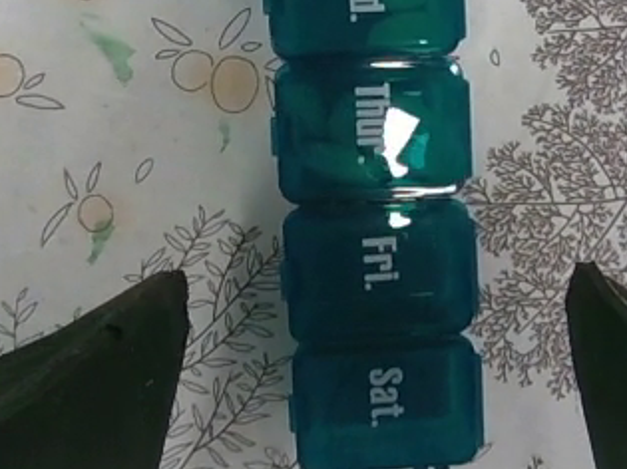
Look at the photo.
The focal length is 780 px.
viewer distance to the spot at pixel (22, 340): 185 mm
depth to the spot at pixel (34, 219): 182 mm
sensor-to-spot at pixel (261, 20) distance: 177 mm
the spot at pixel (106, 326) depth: 116 mm
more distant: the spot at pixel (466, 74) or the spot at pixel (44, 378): the spot at pixel (466, 74)
